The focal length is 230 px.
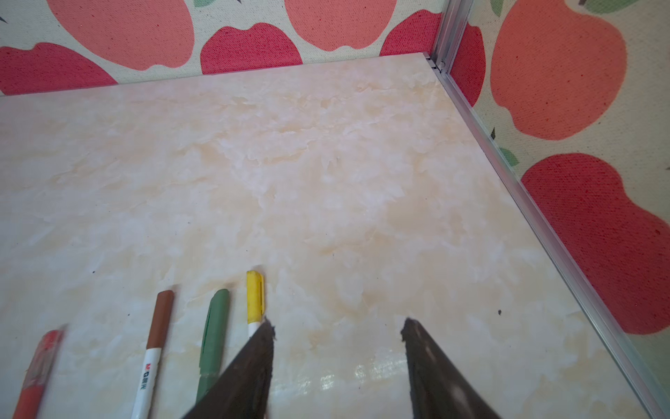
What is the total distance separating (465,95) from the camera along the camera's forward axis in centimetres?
43.5

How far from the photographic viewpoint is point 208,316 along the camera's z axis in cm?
20.0

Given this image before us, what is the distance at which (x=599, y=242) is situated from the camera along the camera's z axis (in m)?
0.241

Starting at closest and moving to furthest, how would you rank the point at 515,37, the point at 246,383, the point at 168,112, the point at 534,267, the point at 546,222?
1. the point at 246,383
2. the point at 534,267
3. the point at 546,222
4. the point at 515,37
5. the point at 168,112

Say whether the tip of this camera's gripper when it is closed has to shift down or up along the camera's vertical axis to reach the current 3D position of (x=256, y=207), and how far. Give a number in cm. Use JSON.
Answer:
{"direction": "up", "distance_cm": 4.2}

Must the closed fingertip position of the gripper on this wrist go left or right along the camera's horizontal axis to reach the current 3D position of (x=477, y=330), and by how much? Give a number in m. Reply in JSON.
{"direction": "right", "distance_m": 0.118}

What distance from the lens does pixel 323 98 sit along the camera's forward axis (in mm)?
364

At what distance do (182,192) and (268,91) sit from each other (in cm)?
19.8

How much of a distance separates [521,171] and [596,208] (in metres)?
0.100

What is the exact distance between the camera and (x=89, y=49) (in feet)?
1.264

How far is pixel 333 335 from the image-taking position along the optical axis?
0.198m

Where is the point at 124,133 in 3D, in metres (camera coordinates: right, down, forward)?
(-0.303, -0.086, 0.330)

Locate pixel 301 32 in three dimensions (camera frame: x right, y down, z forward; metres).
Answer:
(-0.066, -0.275, 0.413)

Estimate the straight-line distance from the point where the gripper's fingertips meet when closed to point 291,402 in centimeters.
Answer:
12.7

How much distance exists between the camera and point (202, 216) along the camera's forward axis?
0.850ft

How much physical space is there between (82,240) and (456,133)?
17.89 inches

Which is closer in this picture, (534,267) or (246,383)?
(246,383)

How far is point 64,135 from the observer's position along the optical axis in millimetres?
330

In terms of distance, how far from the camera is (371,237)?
243 millimetres

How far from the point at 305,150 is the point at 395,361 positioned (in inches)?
9.28

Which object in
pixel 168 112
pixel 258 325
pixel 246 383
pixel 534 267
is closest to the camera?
pixel 246 383

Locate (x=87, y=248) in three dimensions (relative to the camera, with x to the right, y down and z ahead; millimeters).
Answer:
(-260, 48, 242)

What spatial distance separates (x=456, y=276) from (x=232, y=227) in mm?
231

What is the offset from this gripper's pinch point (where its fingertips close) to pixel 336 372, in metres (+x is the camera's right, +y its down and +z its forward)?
(-0.001, 0.077, 0.090)

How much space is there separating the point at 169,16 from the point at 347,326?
1.617 feet

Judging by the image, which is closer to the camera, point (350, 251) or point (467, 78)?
point (350, 251)

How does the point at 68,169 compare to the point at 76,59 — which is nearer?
the point at 68,169
